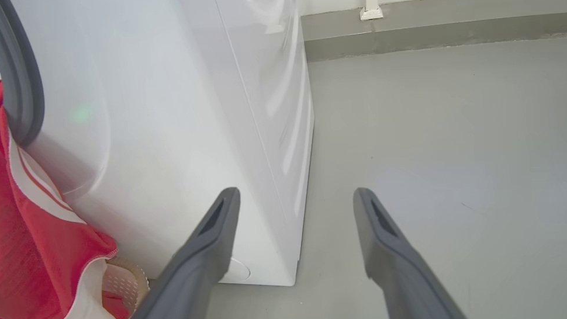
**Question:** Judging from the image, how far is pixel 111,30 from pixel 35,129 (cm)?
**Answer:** ~16.6cm

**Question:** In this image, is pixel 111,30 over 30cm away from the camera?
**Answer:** Nope

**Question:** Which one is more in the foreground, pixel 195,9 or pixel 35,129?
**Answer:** Pixel 195,9

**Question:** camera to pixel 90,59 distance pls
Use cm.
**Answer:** ~17.4cm

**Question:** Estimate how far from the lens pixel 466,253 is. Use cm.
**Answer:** ~38.8cm

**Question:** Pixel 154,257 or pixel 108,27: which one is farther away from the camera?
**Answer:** Pixel 154,257

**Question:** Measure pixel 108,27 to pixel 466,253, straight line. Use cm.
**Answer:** ~46.6cm

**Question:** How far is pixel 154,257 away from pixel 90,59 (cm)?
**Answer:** ~26.8cm

